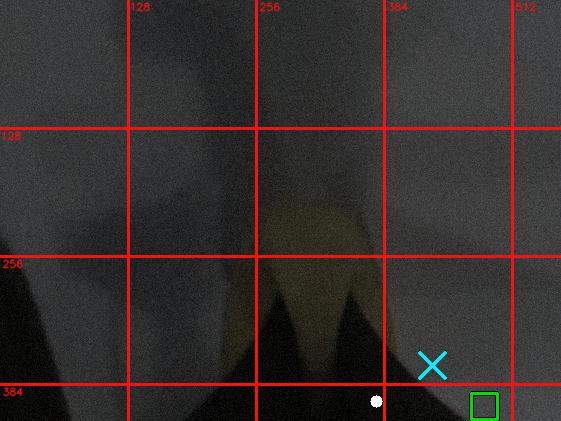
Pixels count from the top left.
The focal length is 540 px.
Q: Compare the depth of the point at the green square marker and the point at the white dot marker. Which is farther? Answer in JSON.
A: {"result": "point at the green square marker"}
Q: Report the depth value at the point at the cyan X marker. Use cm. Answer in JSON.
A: {"result_cm": 19.4}
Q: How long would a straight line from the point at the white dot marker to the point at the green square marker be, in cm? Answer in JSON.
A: {"result_cm": 13.7}
